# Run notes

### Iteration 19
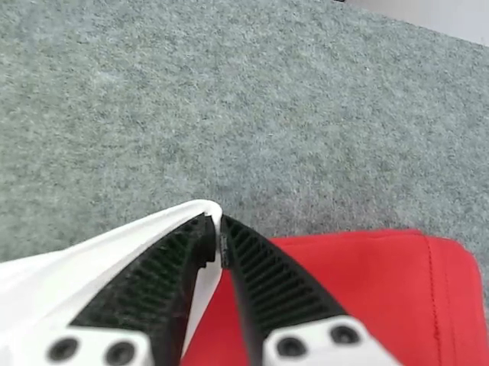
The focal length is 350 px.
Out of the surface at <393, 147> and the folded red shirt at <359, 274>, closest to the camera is the folded red shirt at <359, 274>.
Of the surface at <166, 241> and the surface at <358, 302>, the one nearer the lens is the surface at <166, 241>.
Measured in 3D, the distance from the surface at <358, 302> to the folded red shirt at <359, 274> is 1.2 cm.
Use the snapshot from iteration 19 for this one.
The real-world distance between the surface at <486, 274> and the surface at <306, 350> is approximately 19.4 cm.

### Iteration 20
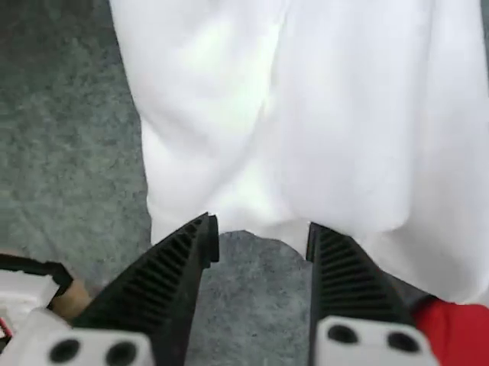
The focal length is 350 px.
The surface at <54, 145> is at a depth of 16.0 cm.
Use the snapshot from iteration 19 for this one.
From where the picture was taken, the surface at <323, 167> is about 20.8 cm away.
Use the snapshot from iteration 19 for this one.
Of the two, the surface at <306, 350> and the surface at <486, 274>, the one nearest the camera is the surface at <306, 350>.

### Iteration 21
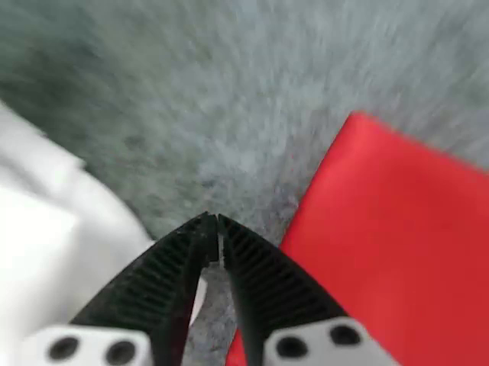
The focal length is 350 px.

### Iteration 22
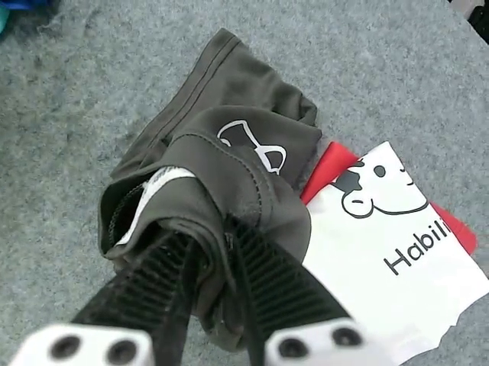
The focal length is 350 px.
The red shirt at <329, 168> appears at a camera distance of 31.2 cm.

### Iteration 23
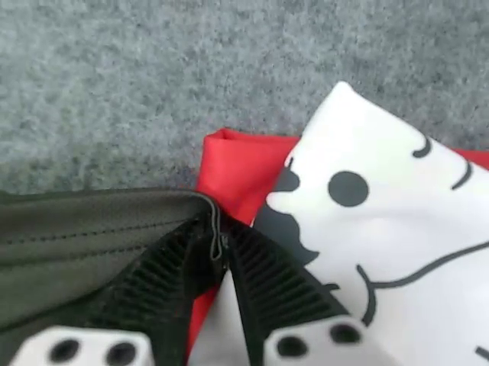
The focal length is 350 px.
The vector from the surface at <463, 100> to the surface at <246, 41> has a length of 8.8 cm.
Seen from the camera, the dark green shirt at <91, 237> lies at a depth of 11.7 cm.
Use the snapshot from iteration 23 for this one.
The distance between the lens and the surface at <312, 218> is 10.3 cm.
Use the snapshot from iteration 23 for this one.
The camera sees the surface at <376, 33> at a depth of 12.8 cm.
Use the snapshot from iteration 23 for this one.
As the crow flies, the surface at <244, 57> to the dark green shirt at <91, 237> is 8.1 cm.
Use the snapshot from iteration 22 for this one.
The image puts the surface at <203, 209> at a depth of 13.1 cm.
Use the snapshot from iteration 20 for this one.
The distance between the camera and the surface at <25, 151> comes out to 16.1 cm.
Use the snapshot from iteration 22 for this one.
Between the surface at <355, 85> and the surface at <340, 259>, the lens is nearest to the surface at <340, 259>.
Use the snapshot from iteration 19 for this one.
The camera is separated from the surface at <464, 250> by 17.0 cm.
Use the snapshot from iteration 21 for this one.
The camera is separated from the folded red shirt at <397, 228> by 14.4 cm.
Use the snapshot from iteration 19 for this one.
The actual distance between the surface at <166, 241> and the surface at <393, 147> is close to 17.4 cm.
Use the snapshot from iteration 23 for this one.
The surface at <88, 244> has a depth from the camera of 11.7 cm.
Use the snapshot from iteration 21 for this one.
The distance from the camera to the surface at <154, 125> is 13.4 cm.
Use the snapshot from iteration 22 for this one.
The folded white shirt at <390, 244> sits 29.9 cm from the camera.
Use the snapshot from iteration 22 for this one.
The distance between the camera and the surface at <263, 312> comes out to 9.0 cm.
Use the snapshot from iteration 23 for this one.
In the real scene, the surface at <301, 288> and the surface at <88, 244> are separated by 7.2 cm, point to point.
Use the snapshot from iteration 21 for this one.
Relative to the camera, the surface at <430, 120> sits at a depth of 14.8 cm.
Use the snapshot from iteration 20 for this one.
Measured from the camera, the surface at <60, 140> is 15.8 cm away.
